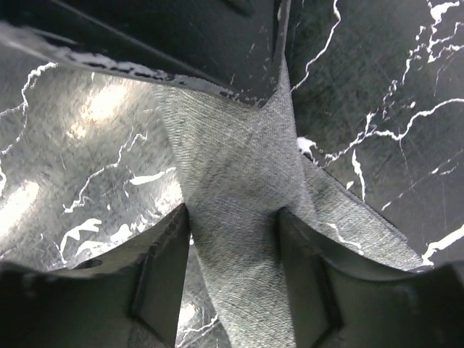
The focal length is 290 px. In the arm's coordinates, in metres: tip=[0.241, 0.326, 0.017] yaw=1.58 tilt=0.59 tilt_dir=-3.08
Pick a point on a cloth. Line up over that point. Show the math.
Cloth: at (242, 168)
Where the gripper would land: (231, 214)
Offset right in the image ≈ 0.006 m
Offset up in the image ≈ 0.028 m
Image right, in the arm's axes = (cos(yaw), sin(yaw)) = (cos(1.58), sin(1.58)) = (-0.009, 1.000)
Image up, in the arm's axes = (-sin(yaw), cos(yaw)) = (-1.000, -0.009)
Move = offset right × image right + offset up × image up = 0.006 × (-0.009, 1.000) + 0.028 × (-1.000, -0.009) = (-0.028, 0.006) m
New position = tip + move = (0.241, 0.326) + (-0.028, 0.006) = (0.213, 0.332) m
Distance to move = √((-0.028)² + 0.006²) = 0.029 m
Lined up before moving (within 0.02 m)? 0.029 ≥ 0.02, so no
